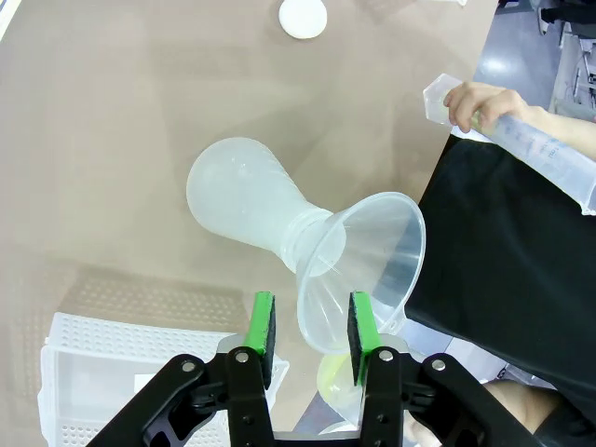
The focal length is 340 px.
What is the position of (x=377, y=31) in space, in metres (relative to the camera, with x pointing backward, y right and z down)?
(-0.374, 0.100, -0.252)

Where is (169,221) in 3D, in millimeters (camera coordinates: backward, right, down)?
(-331, -134, -7)

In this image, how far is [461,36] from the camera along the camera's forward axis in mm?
454

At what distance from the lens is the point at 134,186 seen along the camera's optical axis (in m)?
0.30

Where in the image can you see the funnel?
(372, 243)

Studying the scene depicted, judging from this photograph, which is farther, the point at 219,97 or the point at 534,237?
the point at 534,237

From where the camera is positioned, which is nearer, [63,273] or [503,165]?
[63,273]

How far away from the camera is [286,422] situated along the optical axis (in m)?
0.57

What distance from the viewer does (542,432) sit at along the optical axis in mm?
350

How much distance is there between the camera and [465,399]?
0.263 ft

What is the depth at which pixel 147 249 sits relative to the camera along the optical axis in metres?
0.33

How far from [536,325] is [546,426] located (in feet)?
0.58

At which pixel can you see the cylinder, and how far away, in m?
[550,149], 0.254 m

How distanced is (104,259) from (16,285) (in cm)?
10.8

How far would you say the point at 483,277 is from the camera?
449mm

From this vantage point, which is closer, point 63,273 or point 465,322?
point 63,273

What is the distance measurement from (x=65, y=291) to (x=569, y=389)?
0.66 metres

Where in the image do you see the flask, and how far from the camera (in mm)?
[244,201], 259 mm

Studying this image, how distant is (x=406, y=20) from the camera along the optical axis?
38.9cm

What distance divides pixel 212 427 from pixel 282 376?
0.615 feet
